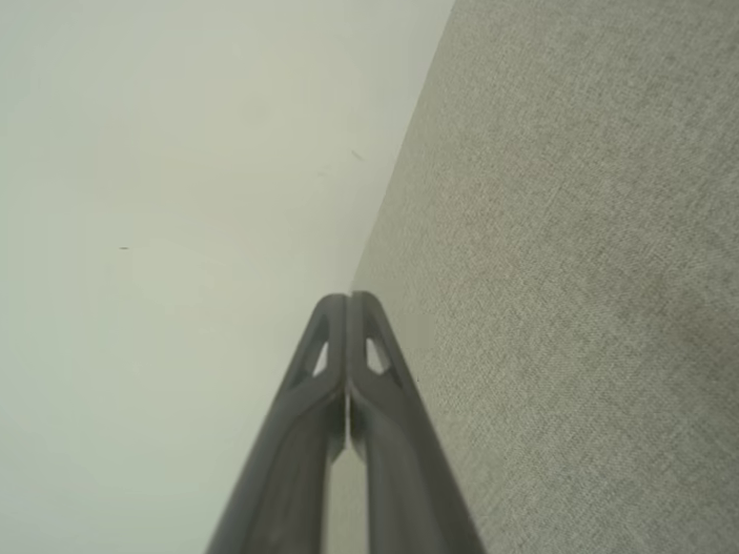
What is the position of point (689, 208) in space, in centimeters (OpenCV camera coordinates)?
(9.7, -2.1, 15.7)

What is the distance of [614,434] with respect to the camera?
0.162 meters

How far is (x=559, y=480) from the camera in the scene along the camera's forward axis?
17.9 cm

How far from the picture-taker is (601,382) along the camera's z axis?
17.2cm

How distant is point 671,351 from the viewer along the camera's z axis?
150 millimetres

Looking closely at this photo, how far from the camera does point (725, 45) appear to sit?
0.517 feet

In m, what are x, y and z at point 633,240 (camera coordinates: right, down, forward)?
(0.089, -0.012, 0.175)

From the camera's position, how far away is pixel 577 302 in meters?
0.193

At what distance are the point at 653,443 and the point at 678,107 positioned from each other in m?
0.107

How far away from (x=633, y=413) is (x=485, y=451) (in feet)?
0.269

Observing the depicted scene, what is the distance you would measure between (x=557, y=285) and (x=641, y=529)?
0.305 feet

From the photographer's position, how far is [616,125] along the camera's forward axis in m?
0.194

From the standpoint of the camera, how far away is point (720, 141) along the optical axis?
0.152 metres

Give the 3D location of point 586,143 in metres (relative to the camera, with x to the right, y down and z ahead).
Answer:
(0.086, -0.053, 0.207)

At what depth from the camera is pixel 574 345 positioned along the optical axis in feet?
0.622
